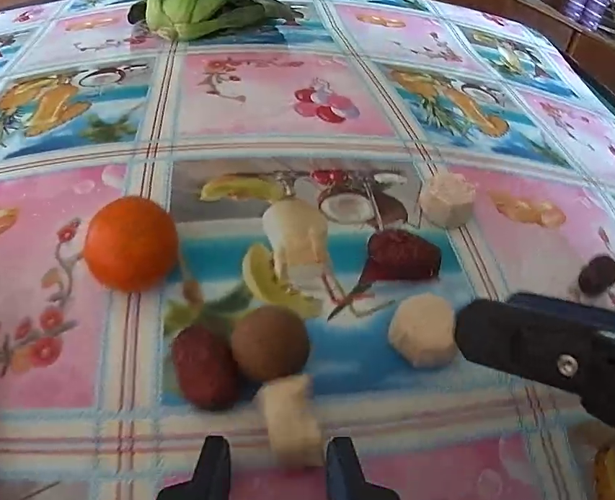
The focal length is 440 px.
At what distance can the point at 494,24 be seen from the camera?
48.9cm

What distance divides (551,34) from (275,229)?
1.44 meters

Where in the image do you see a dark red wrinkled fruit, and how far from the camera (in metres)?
[401, 256], 0.168 metres

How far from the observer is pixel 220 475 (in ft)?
0.30

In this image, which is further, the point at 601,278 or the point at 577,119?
the point at 577,119

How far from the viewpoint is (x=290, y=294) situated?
0.528 ft

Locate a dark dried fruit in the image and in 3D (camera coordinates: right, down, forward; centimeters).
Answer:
(599,275), at (14.2, 0.5, 18.2)

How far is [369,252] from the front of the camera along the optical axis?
173 mm

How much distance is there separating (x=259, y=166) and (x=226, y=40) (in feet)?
0.61

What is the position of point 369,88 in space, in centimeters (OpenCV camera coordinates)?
(4.3, -11.4, 29.3)

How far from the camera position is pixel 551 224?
0.22 m

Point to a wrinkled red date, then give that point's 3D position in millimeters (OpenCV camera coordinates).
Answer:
(202, 366), at (-30, 33, 121)

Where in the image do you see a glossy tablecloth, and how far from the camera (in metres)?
(280, 97), 0.265 metres

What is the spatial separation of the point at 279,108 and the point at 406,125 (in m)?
0.08

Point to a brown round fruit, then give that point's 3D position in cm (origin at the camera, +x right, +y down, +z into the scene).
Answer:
(270, 343), at (-1.1, 2.6, 12.3)

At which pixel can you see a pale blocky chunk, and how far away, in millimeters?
(291, 418), 109 millimeters

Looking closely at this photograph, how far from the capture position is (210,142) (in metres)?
0.22

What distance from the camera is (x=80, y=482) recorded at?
0.10m

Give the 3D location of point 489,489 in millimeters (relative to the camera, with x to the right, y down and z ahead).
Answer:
(60, 73, 118)

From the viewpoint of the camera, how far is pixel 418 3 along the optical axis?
0.47 metres

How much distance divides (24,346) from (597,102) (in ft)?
1.89

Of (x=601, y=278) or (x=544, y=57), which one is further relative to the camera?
(x=544, y=57)

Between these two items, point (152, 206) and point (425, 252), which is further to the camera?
point (425, 252)
